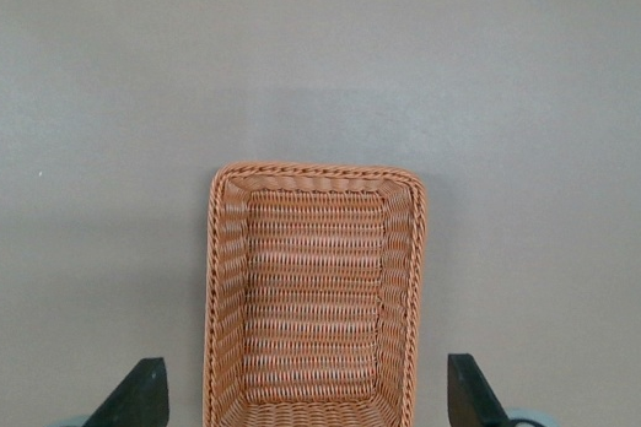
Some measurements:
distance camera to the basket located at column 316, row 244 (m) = 0.598
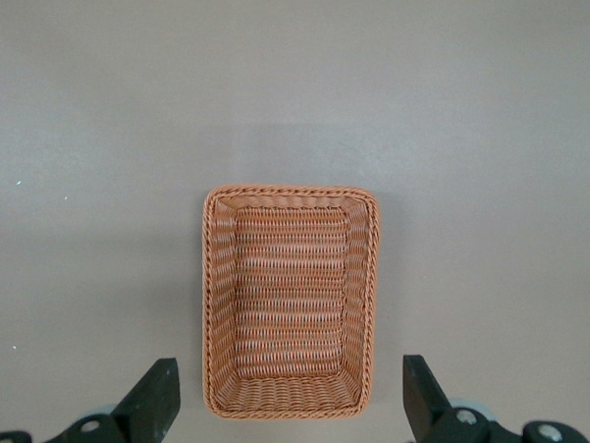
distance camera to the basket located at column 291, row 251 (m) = 0.590
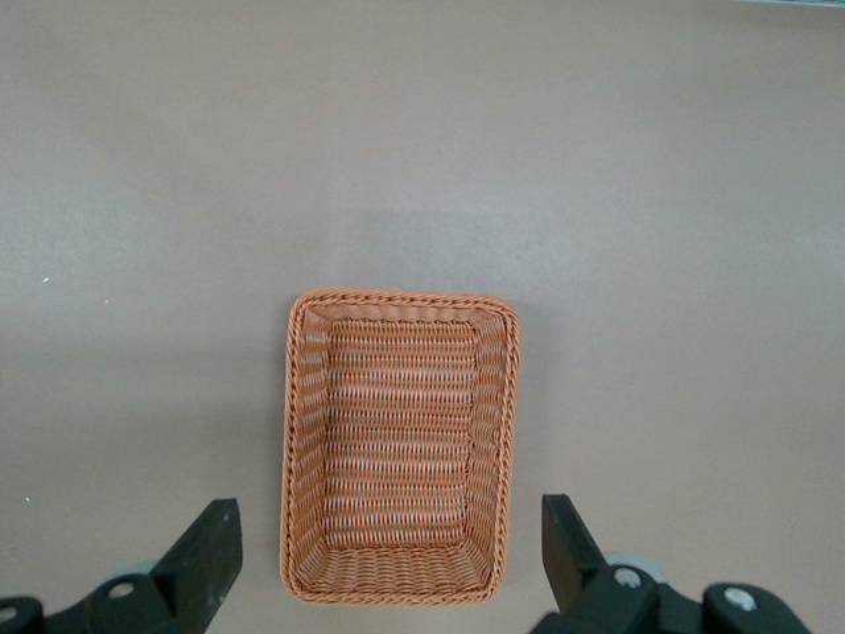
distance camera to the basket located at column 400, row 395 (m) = 0.600
